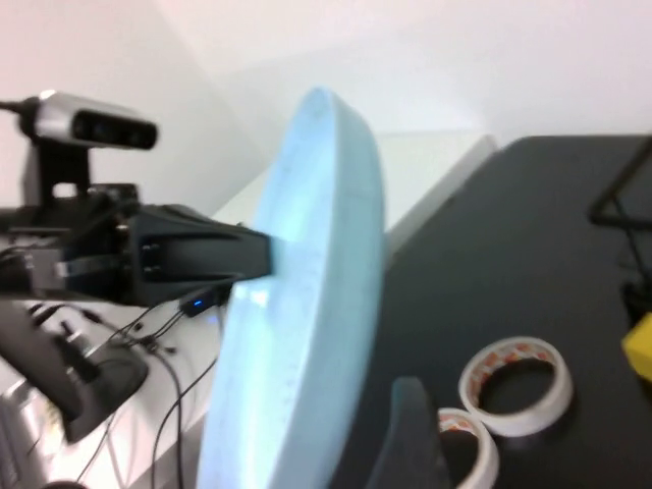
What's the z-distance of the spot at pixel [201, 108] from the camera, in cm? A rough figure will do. roughly 143 centimetres
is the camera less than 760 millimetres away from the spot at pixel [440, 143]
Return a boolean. false
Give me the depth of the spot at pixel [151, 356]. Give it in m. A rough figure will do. roughly 0.95 metres
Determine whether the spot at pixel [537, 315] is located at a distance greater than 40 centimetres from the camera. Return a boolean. true
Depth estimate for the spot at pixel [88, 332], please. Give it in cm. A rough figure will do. roughly 104 centimetres
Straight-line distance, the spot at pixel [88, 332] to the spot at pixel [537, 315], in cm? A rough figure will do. roughly 76 centimetres
